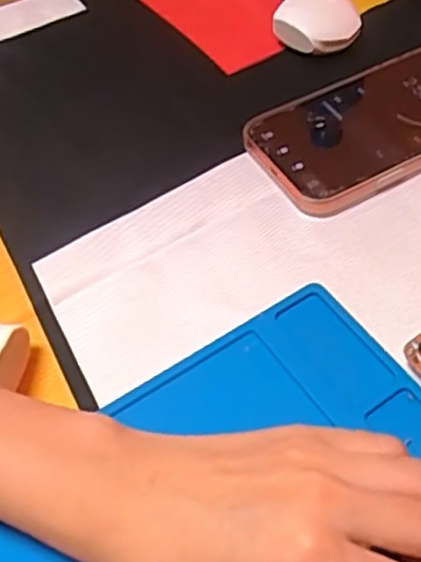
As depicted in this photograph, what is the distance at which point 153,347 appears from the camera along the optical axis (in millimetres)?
334

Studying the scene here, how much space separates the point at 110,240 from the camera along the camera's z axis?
14.75 inches

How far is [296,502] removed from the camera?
228 mm

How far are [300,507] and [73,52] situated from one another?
1.222 ft

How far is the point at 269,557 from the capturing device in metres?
0.221

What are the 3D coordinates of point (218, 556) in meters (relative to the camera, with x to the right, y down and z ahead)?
(0.003, 0.086, 0.232)

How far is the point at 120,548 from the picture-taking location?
0.811 feet

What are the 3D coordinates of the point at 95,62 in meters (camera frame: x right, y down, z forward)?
(-0.078, -0.149, 0.480)

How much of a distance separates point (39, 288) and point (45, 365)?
0.043 metres

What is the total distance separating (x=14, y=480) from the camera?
10.26 inches

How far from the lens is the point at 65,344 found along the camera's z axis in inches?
13.45

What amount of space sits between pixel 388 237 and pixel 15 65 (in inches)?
11.34

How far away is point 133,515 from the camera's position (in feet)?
0.813

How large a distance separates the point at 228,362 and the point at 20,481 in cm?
10.5

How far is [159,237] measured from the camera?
37.4 cm

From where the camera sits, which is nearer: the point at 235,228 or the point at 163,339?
the point at 163,339

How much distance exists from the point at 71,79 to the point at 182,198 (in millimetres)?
142

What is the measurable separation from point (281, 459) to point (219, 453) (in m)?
0.024

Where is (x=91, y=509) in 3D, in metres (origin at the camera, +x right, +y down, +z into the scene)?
(-0.040, 0.077, 0.252)
